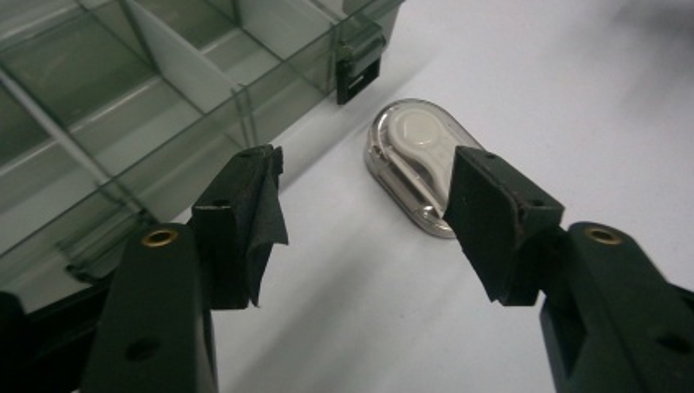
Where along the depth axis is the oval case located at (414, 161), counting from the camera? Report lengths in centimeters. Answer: Close to 14.5 centimeters.
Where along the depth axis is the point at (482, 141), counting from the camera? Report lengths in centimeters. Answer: Close to 17.6 centimeters.
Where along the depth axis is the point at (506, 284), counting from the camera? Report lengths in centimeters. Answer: Close to 8.2 centimeters.
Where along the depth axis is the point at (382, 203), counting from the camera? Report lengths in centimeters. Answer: Close to 15.5 centimeters.
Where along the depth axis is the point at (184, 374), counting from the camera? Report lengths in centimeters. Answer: Close to 4.6 centimeters.
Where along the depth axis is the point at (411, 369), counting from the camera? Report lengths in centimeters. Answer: Close to 12.9 centimeters.
